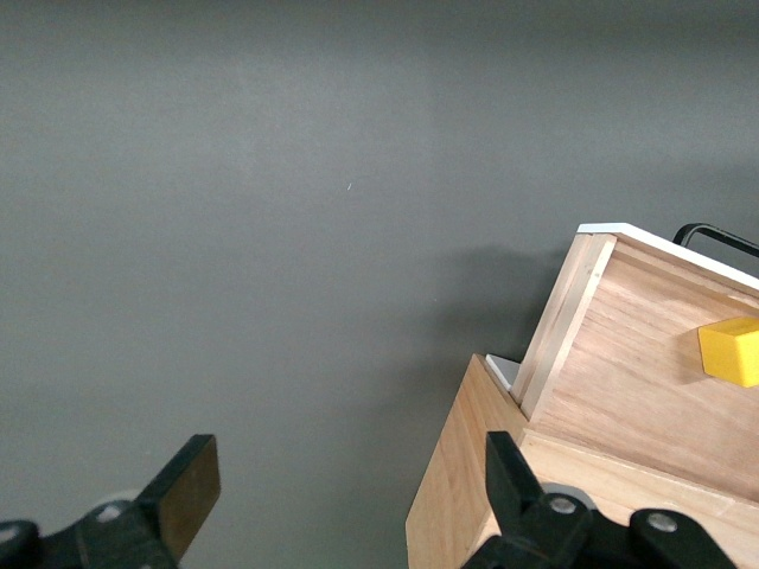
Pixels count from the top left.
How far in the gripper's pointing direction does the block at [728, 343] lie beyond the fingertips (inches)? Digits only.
10.2

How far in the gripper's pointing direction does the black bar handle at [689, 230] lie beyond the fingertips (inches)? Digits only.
10.3

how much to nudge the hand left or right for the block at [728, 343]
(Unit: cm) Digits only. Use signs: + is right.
33.1

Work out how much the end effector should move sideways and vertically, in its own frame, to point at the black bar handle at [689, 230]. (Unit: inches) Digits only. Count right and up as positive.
(11.4, 3.7)

